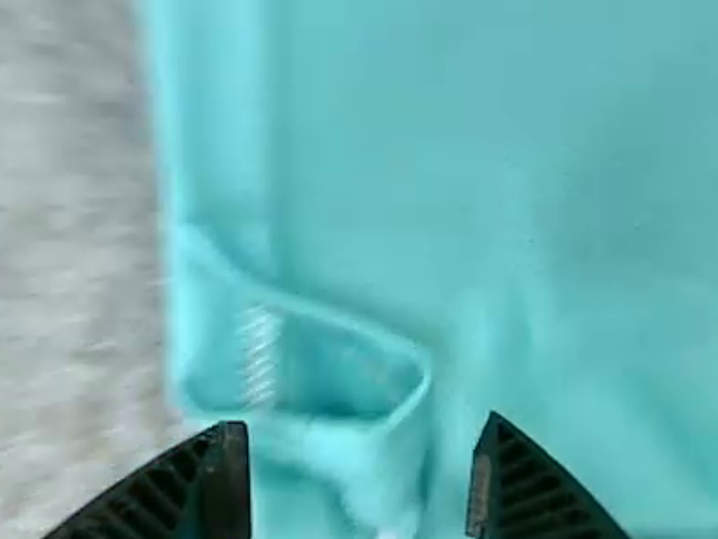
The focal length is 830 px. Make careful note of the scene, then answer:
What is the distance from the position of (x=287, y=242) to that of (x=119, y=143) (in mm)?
33

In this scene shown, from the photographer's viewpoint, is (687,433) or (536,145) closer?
(536,145)

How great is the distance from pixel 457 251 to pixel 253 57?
4.8 cm

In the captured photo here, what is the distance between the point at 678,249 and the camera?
0.499ft

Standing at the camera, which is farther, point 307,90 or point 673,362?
point 673,362

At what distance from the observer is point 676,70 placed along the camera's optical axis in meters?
0.138

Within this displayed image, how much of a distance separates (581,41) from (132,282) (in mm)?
84

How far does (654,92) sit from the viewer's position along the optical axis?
5.48 inches

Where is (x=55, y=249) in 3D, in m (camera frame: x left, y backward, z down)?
(0.053, -0.142, -0.004)

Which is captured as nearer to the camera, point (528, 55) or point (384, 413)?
point (528, 55)

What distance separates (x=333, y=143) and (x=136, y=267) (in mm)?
41

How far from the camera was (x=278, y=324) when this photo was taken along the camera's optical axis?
151 mm

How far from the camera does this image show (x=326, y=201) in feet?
0.466

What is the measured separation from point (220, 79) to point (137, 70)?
13 mm

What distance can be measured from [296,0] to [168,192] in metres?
0.037

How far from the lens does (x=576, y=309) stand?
0.507 feet

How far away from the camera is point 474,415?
16.2 centimetres

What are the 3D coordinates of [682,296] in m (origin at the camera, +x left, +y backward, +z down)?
(-0.058, -0.156, 0.005)

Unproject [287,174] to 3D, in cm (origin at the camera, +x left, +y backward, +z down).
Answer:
(1.2, -13.9, -1.6)

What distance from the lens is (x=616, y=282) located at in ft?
0.503

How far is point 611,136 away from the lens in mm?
142
